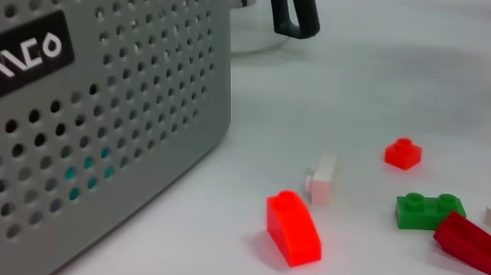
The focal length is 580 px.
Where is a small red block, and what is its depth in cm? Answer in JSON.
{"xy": [402, 153], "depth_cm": 34.3}
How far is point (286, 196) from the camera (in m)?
0.281
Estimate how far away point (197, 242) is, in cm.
28.4
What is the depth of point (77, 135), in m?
0.246
